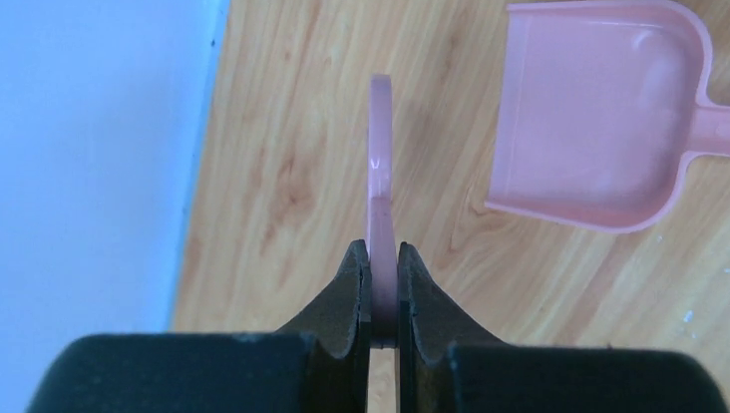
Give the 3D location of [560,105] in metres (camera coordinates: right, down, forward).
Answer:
(0.136, -0.070, 0.290)

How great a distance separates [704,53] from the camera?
0.218 metres

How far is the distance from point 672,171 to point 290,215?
34.2cm

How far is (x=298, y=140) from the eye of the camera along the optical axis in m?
0.436

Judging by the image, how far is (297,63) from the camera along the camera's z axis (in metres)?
0.418

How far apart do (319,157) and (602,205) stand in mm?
254

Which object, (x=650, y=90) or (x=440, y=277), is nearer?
(x=650, y=90)

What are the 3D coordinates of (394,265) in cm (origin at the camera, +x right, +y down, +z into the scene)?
(0.8, 1.6, 11.4)

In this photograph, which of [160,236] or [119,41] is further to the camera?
[160,236]

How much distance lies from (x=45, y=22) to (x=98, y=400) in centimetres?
45.5

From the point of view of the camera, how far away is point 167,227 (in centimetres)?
58.4

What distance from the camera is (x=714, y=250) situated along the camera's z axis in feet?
0.831

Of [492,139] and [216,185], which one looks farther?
[216,185]

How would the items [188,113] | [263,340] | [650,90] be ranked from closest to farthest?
1. [263,340]
2. [650,90]
3. [188,113]

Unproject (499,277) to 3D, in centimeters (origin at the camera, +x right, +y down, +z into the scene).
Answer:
(10.7, 5.7, 34.0)

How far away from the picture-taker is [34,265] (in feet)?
1.578

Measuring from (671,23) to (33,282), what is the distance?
0.628 metres

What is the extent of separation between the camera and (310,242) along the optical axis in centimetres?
45.4

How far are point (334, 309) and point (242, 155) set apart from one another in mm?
429

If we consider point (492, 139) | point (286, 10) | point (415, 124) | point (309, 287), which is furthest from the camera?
point (309, 287)

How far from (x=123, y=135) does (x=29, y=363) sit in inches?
12.12

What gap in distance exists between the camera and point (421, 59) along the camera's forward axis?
1.127ft

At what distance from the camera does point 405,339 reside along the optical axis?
7.0 centimetres
